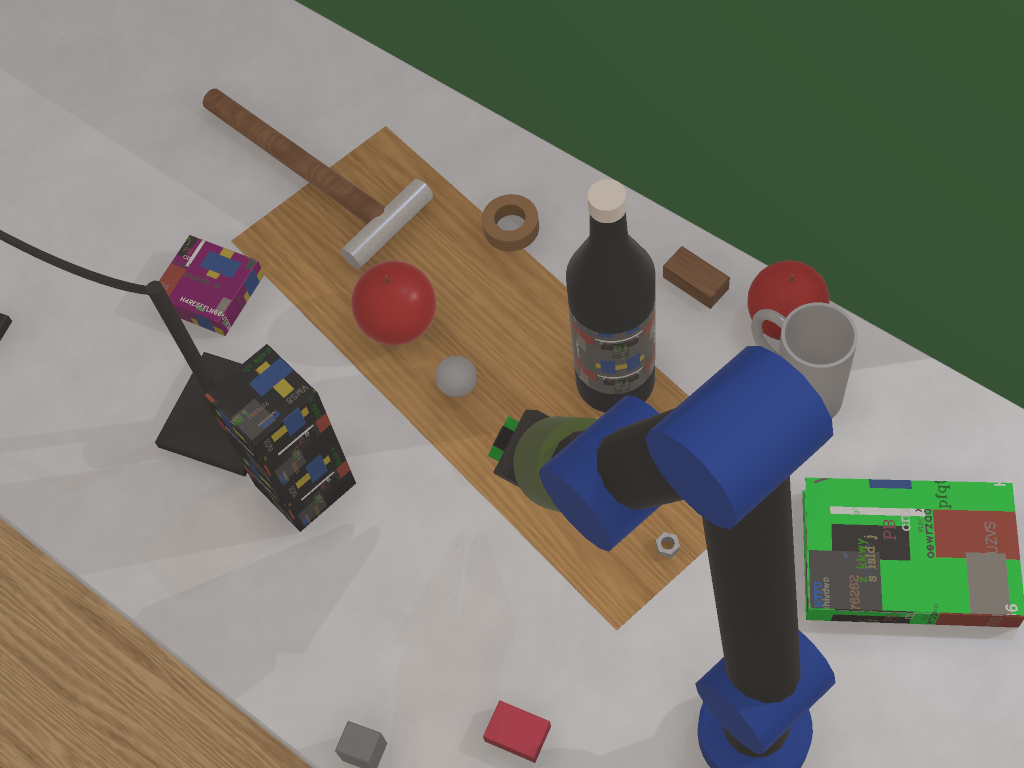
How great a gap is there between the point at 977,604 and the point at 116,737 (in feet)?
4.376

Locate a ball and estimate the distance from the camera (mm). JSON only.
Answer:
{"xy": [456, 376], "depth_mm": 1387}

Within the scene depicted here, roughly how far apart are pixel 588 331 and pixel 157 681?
1.158m

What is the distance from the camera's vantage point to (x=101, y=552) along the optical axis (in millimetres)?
1373

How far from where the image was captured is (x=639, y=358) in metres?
1.317

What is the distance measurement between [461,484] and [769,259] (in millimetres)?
804

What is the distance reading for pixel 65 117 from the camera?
1627mm

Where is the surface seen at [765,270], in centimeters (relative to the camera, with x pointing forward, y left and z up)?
(138.9, -23.9, 10.7)

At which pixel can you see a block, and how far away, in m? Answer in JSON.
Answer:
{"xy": [696, 277], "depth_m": 1.433}

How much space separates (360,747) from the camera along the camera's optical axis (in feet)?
4.031

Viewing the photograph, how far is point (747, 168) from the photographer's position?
1.887 m

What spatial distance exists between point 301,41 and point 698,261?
53.7 cm

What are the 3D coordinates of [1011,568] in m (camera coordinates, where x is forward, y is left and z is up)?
(1.263, -0.428, -0.158)

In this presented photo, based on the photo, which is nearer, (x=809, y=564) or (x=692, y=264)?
(x=809, y=564)

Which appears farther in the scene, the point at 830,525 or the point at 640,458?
the point at 830,525

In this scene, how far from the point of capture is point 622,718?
4.130ft

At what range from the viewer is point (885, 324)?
1959 millimetres

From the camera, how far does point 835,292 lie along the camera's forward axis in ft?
6.488

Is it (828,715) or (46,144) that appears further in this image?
(46,144)
